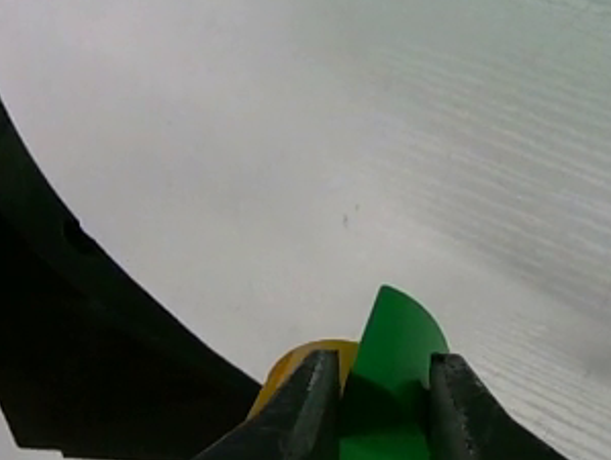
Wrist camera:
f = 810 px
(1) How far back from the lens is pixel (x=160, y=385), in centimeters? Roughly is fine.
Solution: 19cm, roughly.
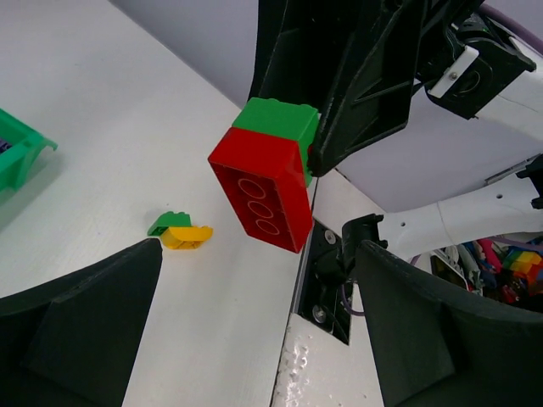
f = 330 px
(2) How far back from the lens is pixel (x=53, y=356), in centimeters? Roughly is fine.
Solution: 8cm, roughly.
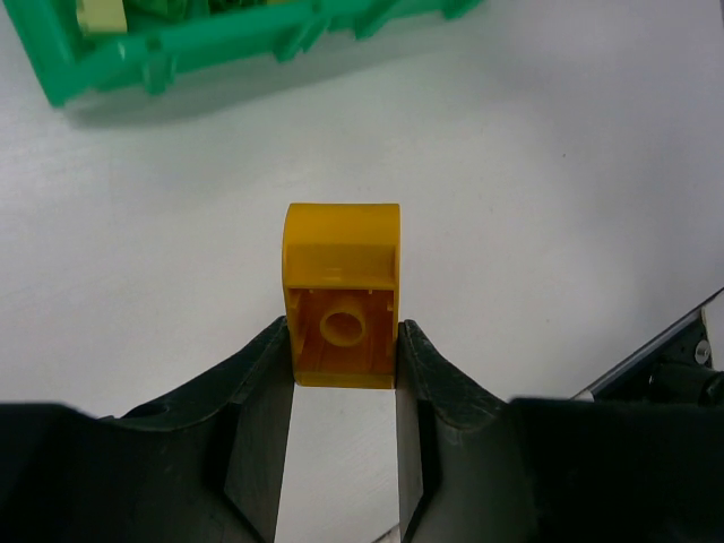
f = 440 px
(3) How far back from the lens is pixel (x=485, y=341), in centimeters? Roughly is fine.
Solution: 41cm, roughly.
